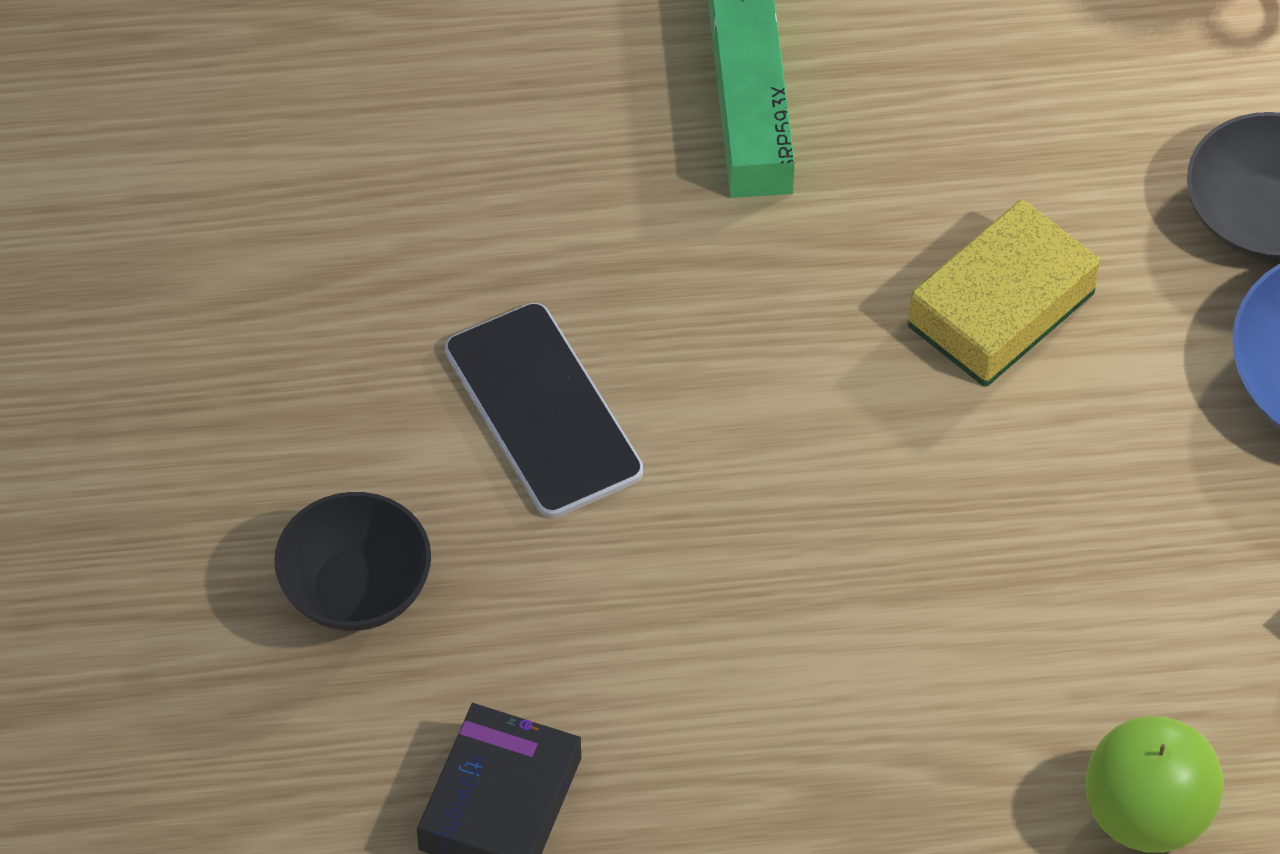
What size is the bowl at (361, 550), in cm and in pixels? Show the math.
Physical size ≈ 9.3 cm
Endpoints: (301, 611), (404, 508)
Apparent size = √((404 − 301)² + (611 − 508)²) = 146 px
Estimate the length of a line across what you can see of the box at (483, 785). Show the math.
Physical size ≈ 7.5 cm
Endpoints: (443, 769), (556, 816)
Apparent size = √((556 − 443)² + (816 − 769)²) = 122 px
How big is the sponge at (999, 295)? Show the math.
Physical size ≈ 11.7 cm
Endpoints: (937, 349), (1069, 235)
Apparent size = √((1069 − 937)² + (349 − 235)²) = 174 px
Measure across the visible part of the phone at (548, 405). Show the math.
Physical size ≈ 7.6 cm
Endpoints: (495, 438), (591, 381)
Apparent size = √((591 − 495)² + (438 − 381)²) = 112 px
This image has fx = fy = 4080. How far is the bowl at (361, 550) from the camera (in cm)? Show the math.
Distance = focal length × physical size ÷ apparent size = 4080 × 9.3 ÷ 146 = 259.9 cm
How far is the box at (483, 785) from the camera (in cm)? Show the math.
Distance = focal length × physical size ÷ apparent size = 4080 × 7.5 ÷ 122 = 250.8 cm
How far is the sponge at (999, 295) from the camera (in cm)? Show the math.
Distance = focal length × physical size ÷ apparent size = 4080 × 11.7 ÷ 174 = 274.3 cm
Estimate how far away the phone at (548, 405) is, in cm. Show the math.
Distance = focal length × physical size ÷ apparent size = 4080 × 7.6 ÷ 112 = 276.9 cm
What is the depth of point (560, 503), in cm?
262.5
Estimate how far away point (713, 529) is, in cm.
262.4
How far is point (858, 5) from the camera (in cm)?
286.0
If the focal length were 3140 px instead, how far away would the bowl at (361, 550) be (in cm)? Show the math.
Distance = focal length × physical size ÷ apparent size = 3140 × 9.3 ÷ 146 = 200.0 cm
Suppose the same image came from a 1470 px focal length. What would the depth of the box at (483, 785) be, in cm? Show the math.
Distance = focal length × physical size ÷ apparent size = 1470 × 7.5 ÷ 122 = 90.4 cm
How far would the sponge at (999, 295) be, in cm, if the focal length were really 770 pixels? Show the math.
Distance = focal length × physical size ÷ apparent size = 770 × 11.7 ÷ 174 = 51.8 cm
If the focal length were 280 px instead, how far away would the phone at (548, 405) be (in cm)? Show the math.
Distance = focal length × physical size ÷ apparent size = 280 × 7.6 ÷ 112 = 19.0 cm
